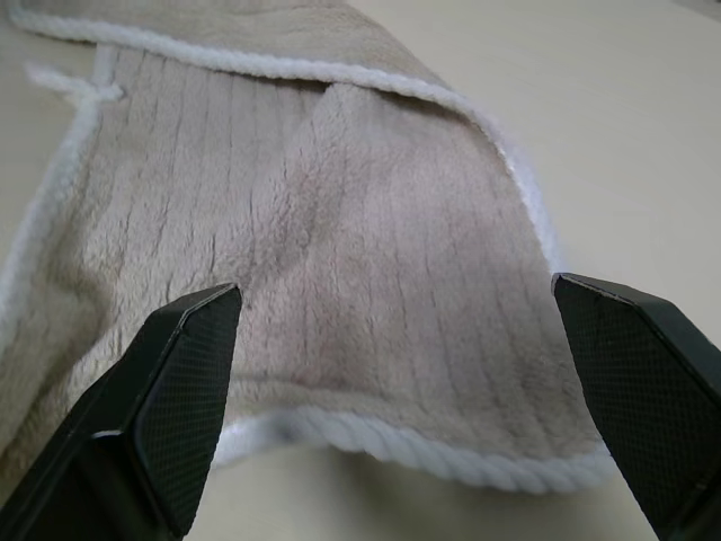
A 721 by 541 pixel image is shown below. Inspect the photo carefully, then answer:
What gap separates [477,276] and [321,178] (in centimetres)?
6.7

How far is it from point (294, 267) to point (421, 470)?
0.074 m

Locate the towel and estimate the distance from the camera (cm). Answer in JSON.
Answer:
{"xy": [338, 227], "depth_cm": 16.1}

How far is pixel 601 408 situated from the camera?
3.24 inches

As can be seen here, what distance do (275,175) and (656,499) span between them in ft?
0.466

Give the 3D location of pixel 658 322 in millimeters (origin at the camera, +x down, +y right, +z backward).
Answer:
(8, 47, -69)

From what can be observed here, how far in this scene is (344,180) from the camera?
0.170 meters

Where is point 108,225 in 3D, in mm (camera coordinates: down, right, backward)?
(-15, -84, -152)

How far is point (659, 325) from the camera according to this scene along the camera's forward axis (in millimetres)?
68

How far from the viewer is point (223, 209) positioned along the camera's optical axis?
0.158m

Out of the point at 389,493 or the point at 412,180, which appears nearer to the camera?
the point at 389,493

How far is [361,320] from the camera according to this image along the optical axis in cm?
14.4

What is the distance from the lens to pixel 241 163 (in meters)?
0.173

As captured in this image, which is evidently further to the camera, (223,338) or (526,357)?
(526,357)

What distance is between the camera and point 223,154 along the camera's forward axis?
0.577ft

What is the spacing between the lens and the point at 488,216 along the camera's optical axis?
0.170 m

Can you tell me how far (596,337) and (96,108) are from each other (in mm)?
211

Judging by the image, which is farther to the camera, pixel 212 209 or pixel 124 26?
pixel 124 26
